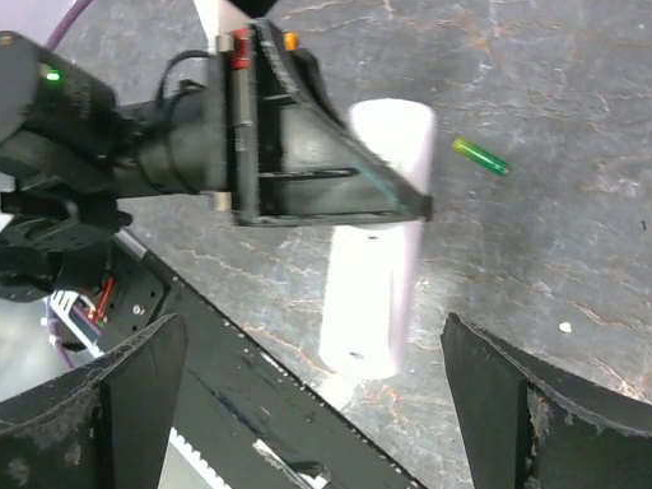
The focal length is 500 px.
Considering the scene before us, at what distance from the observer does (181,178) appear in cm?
27.9

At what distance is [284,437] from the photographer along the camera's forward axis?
0.41m

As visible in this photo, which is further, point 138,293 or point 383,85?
point 138,293

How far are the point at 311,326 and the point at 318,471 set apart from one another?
0.378 ft

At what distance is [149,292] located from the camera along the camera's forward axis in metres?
0.48

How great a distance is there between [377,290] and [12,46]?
0.20 meters

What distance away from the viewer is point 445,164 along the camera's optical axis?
377 mm

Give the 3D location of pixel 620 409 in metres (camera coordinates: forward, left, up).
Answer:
(0.077, -0.047, -0.026)

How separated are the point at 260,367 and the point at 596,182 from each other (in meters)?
0.29

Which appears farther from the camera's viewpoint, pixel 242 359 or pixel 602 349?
pixel 242 359

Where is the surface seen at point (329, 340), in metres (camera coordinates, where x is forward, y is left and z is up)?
(0.256, -0.002, -0.050)

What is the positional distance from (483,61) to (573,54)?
2.38 inches

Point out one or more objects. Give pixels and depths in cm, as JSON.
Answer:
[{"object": "remote control", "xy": [367, 302], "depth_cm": 24.5}, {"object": "green battery", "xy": [479, 157], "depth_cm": 35.6}]

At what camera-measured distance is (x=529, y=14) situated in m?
0.36

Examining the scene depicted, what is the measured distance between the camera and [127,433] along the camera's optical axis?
0.335 ft

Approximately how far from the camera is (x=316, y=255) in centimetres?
41.5

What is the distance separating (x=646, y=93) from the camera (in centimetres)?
32.5

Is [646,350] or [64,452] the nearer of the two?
[64,452]
